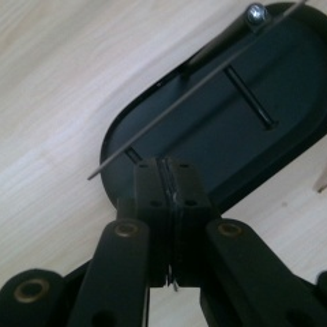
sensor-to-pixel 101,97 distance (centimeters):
32.5
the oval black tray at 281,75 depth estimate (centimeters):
34.7
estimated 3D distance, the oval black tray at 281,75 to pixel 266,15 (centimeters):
20.4
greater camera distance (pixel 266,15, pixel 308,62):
pixel 308,62
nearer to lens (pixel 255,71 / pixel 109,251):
pixel 109,251
